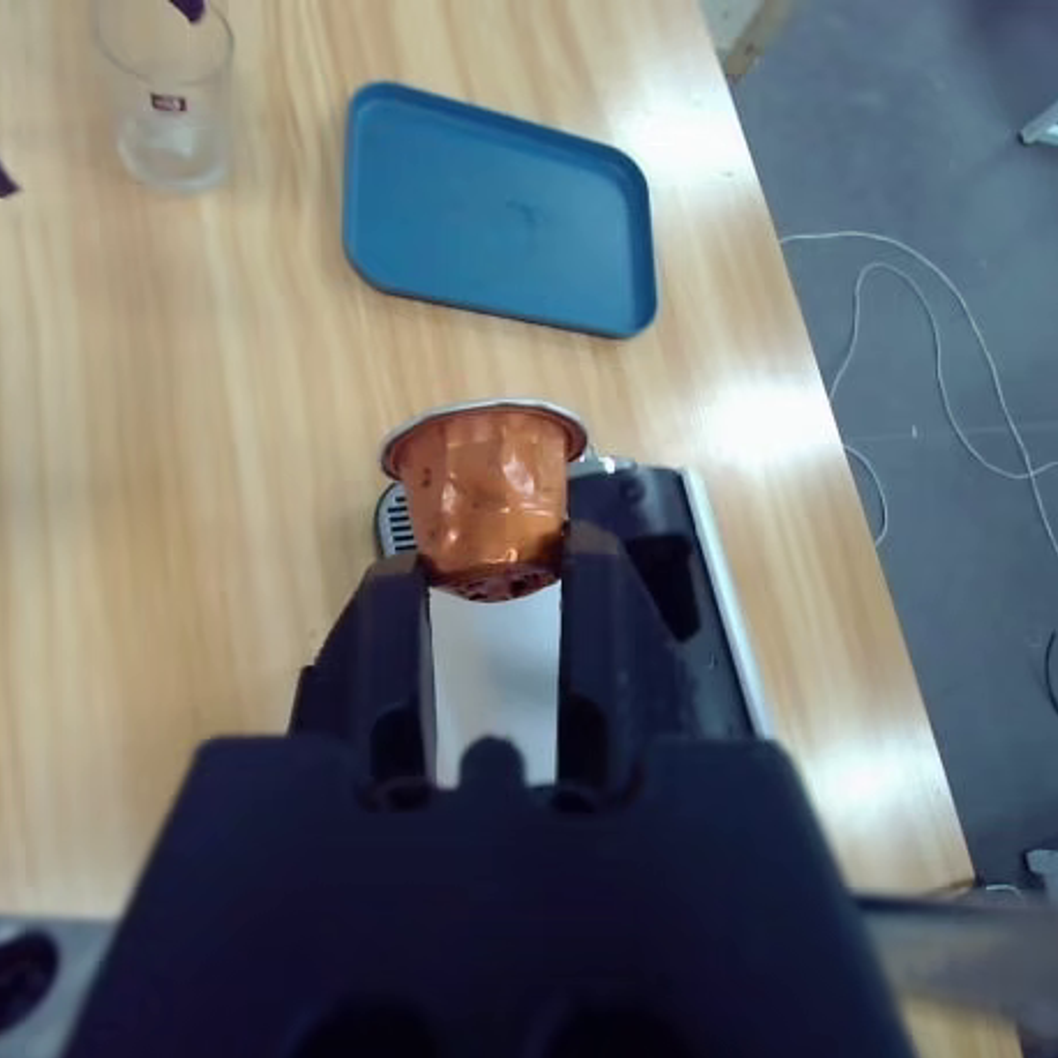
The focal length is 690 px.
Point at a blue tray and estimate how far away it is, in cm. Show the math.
Pixel: (481, 209)
Edges: (347, 179), (651, 240)
Size in the image = sqrt((651 - 347)^2 + (240 - 179)^2) = 310 px
True size: about 23.4 cm
Distance from the camera = focal length * true size / size in the image = 690 * 23.4 / 310 = 52.1 cm
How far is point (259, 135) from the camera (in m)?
0.455
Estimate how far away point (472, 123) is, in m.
0.516
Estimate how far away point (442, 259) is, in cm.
48.0
